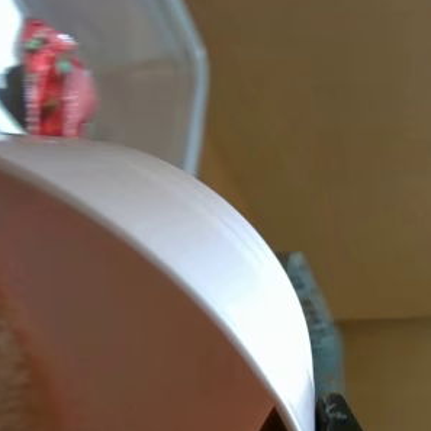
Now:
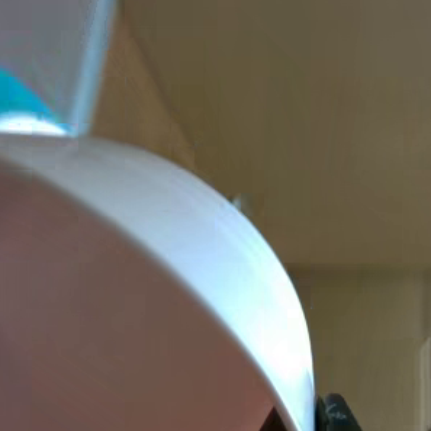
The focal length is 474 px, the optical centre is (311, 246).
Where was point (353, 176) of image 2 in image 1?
[399, 226]
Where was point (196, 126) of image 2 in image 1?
[255, 192]
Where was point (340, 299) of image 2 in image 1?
[396, 352]
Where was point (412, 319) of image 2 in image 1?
out of view
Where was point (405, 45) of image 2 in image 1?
out of view
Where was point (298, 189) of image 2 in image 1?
[348, 243]
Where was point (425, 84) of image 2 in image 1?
out of view
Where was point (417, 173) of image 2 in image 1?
out of view
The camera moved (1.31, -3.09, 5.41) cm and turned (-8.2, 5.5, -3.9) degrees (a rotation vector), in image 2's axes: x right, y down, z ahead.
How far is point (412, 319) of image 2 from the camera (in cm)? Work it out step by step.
Match in image 1: out of view, so can't triangulate
Depth by eye ≈ 121.9 cm
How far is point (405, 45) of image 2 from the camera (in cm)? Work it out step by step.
Match in image 1: out of view, so can't triangulate
Depth by eye ≈ 51.5 cm
